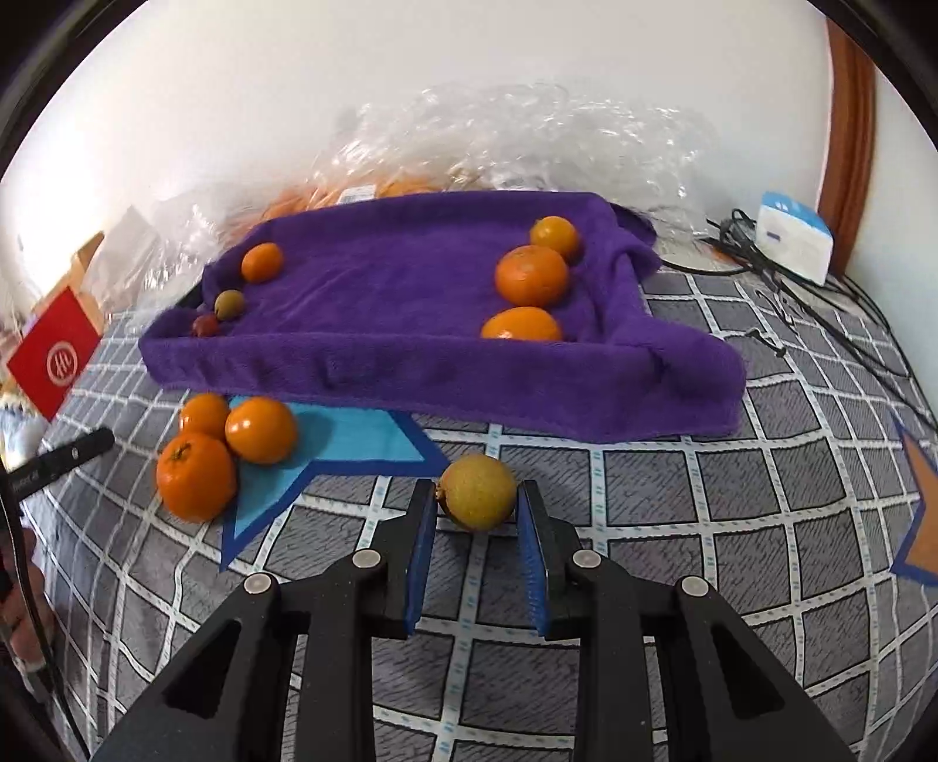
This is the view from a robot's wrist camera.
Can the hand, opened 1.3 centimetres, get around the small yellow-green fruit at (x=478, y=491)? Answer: No.
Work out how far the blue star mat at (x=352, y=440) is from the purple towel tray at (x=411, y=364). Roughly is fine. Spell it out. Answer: Five centimetres.
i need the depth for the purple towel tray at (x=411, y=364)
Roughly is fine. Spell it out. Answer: Fifteen centimetres.
